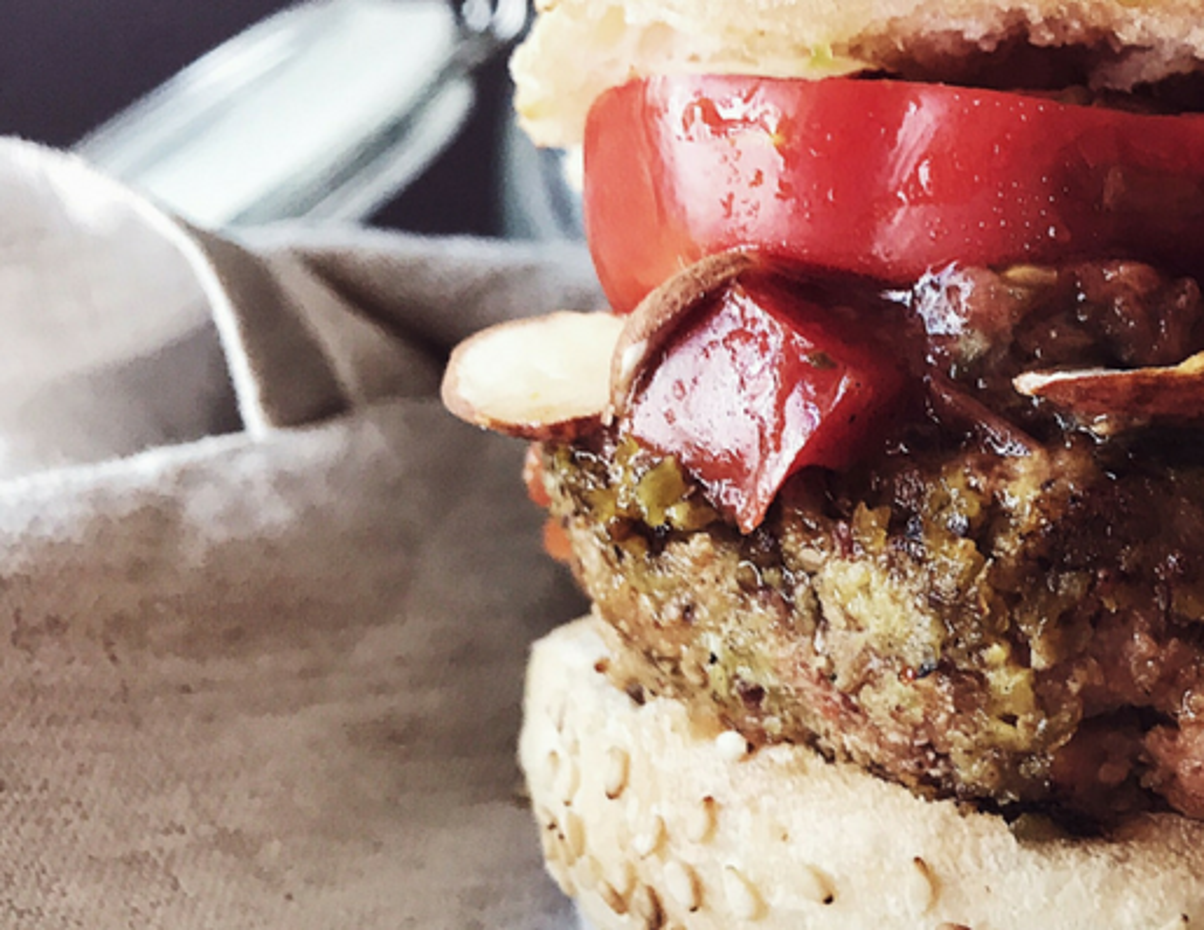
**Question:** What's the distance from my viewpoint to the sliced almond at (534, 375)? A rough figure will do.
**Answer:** 12cm.

